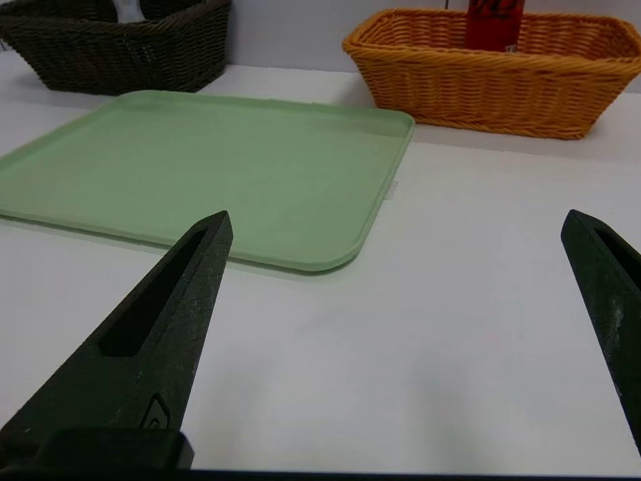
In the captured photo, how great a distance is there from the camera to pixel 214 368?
0.245m

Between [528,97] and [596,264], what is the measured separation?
365 millimetres

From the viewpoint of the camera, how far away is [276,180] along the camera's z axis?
1.303ft

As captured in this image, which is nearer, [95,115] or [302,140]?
[302,140]

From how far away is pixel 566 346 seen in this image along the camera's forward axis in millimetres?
233

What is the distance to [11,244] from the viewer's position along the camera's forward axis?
0.354m

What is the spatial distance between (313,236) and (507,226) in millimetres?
150

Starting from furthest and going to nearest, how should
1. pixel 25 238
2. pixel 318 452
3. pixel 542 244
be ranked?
1. pixel 25 238
2. pixel 542 244
3. pixel 318 452

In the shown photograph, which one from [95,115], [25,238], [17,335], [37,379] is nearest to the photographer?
[37,379]

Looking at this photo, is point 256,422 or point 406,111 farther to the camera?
point 406,111

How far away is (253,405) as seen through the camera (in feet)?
0.737

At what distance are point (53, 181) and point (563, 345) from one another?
17.59 inches

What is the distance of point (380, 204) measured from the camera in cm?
35.2

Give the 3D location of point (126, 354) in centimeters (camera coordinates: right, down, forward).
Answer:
(-3.5, 2.1, 8.3)

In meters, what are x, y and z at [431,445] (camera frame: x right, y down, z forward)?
(0.052, 0.096, 0.198)

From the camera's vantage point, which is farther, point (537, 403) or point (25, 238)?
point (25, 238)

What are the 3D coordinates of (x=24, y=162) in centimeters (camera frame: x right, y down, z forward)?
(-29.9, -8.0, 46.4)

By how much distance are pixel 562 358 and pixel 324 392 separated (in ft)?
0.432

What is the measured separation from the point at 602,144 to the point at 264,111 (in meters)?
0.374

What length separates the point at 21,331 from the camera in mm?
280

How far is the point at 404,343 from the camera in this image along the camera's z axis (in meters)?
0.245

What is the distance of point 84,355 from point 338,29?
24.52 inches

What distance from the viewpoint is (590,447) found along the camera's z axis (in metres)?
0.188
